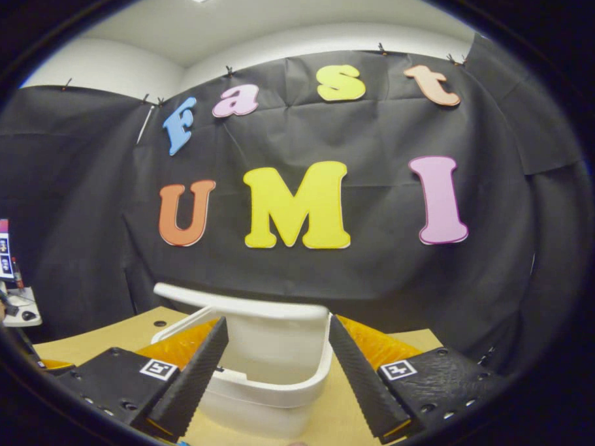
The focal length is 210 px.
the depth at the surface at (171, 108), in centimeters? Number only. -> 87.2
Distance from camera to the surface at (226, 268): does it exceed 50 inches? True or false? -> false
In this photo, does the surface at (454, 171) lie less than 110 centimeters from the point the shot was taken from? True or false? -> true
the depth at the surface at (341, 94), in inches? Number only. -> 24.9
